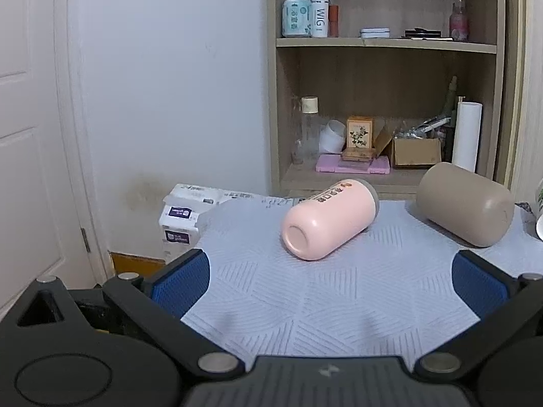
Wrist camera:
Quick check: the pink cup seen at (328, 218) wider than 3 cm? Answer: Yes
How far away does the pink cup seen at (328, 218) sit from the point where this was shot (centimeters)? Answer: 37.6 cm
